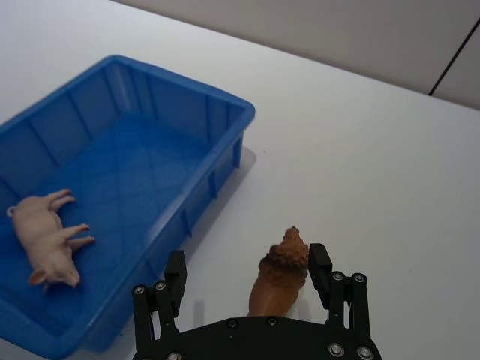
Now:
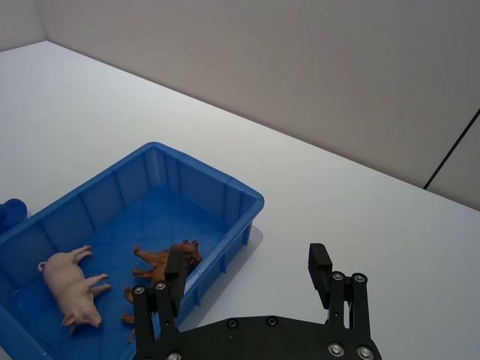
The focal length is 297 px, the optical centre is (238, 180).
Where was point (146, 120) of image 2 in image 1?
[107, 42]
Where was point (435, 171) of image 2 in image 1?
[442, 73]
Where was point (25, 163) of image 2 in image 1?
out of view
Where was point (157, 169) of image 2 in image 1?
[123, 90]
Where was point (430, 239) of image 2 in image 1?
[439, 147]
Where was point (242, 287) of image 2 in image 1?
[238, 213]
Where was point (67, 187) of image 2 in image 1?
hidden
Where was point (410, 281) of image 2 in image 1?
[421, 191]
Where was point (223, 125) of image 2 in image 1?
[199, 42]
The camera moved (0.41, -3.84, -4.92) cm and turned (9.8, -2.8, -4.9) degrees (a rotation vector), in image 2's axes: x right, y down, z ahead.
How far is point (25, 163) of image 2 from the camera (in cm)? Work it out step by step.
Match in image 1: out of view, so can't triangulate
Depth ≈ 45.2 cm
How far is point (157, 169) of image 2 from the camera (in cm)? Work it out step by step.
Match in image 1: (123, 90)
Lens distortion: small
With the camera's turn undone = (123, 90) rotated by (-9.8, 2.8, 4.9) degrees = (149, 136)
Shift in y = 136 − 169 = -33 px
Pixels from centre = 136 − 180 = -44 px
Depth = (focal length × move down − pixels from centre × move ahead) / shift = (297 × (-3.84) − (-44) × (-4.92)) / (-33) = (-1140.48 − 216.48) / (-33) = -1356.96 / (-33) = 41.1 cm
